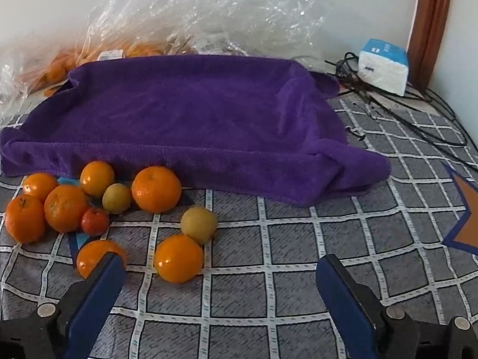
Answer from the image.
Prompt: Suppose the fruit at 179,257 leans over sideways onto the smaller orange at 93,251. Which side of the fruit at 179,257 should be propped, left or right, camera's view?
Response: left

Prompt: If x runs from the photo's left edge rightward, is the smaller orange at 93,251's x minus the fruit at 179,257's x negative?
Response: yes

